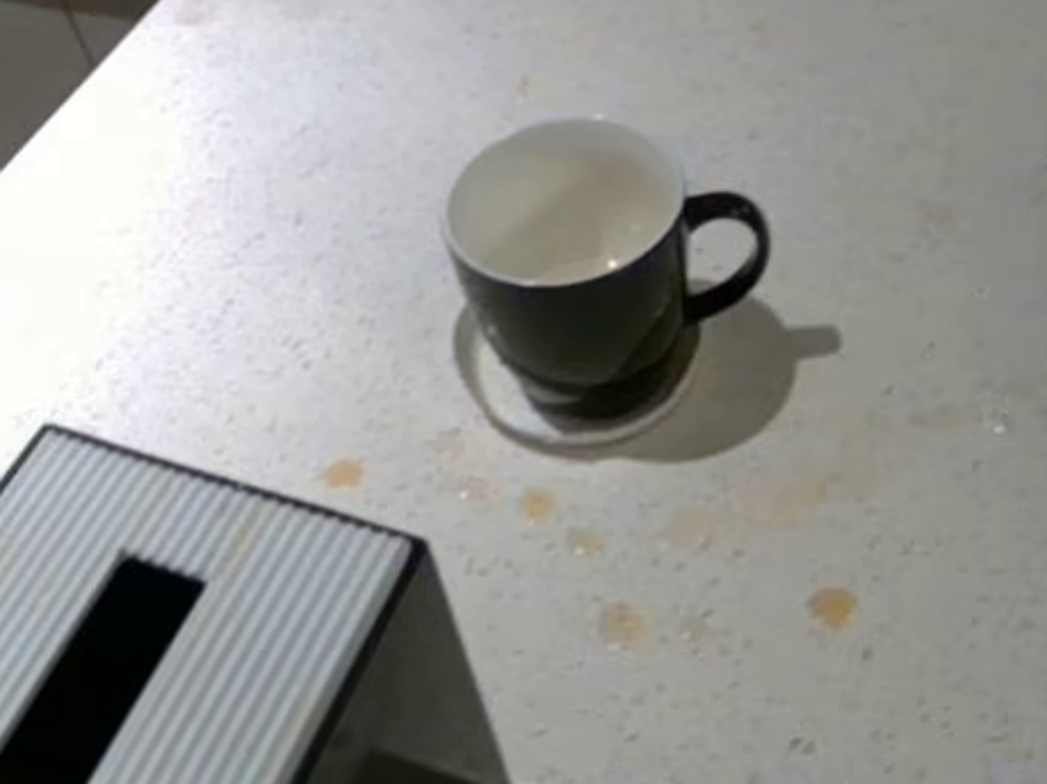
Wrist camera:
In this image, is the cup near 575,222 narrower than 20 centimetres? Yes.
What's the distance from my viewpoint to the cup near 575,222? 56.2 centimetres, roughly.
